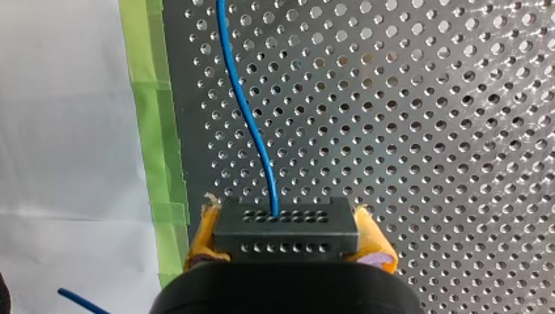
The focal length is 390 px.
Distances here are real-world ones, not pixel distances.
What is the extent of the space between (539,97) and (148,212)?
38.6 centimetres

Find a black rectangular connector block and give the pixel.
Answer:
(286, 234)

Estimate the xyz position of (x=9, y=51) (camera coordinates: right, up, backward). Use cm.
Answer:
(-27.4, 11.9, -40.1)

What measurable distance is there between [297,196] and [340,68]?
0.429 ft

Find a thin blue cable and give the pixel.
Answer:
(245, 111)

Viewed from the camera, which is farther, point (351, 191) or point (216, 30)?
point (351, 191)

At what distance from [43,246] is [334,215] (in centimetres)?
50.5

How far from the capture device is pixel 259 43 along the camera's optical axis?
1.124 ft

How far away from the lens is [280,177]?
0.386 meters

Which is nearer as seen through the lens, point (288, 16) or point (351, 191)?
point (288, 16)

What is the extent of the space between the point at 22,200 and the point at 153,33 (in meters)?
0.289

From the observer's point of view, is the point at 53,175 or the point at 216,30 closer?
the point at 216,30

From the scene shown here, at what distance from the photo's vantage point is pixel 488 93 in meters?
0.324

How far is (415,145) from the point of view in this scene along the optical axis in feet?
1.162

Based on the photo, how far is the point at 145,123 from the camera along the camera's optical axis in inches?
15.44

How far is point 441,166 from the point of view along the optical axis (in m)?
0.357

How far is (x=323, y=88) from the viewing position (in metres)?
0.351

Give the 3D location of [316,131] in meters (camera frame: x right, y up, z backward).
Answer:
(0.034, 0.034, -0.363)

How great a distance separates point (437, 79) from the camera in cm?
32.9
